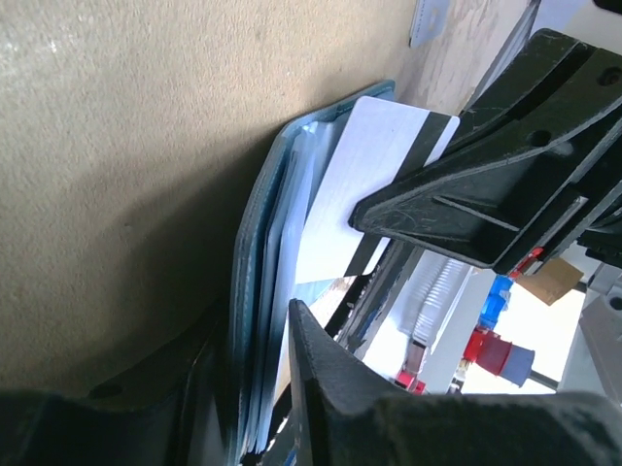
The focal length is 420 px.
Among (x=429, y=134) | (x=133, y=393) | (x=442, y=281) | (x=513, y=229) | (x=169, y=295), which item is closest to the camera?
(x=133, y=393)

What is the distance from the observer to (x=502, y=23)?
1.432ft

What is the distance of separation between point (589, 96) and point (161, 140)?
16.7 centimetres

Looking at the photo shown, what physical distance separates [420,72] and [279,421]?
0.764ft

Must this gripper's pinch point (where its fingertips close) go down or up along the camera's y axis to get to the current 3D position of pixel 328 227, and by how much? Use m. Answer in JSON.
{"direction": "up", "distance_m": 0.028}

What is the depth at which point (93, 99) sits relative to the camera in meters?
0.077

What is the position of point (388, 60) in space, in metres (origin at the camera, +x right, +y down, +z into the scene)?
(0.036, -0.081, 0.200)

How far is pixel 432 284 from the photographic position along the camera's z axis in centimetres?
73.9

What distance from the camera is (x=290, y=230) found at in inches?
4.95

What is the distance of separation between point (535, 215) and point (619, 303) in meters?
0.825

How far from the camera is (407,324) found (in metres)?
0.710

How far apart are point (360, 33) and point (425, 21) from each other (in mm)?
79

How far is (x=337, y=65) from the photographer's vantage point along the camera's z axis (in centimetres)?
15.8

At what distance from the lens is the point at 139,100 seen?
8.6cm

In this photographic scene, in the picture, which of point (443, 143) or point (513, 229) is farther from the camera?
point (513, 229)

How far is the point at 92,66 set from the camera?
0.074m

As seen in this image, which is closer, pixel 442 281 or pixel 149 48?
pixel 149 48

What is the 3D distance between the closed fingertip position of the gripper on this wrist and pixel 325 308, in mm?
120

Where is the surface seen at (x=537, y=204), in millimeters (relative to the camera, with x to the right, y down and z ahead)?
(102, -13, 194)

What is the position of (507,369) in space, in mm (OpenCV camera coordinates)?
(1193, 832, 2600)

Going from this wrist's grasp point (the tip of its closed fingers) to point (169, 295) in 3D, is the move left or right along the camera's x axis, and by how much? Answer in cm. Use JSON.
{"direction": "left", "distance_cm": 2.3}

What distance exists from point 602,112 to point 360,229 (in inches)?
4.08

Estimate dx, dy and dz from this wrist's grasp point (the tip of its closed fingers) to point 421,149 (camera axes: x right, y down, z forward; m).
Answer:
(0.062, -0.060, 0.026)

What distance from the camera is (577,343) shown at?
9.311ft

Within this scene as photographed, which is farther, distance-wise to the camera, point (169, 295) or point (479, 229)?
point (479, 229)

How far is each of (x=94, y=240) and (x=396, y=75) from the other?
17.7 centimetres

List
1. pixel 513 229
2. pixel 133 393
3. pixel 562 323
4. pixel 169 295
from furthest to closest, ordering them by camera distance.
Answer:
pixel 562 323, pixel 513 229, pixel 169 295, pixel 133 393
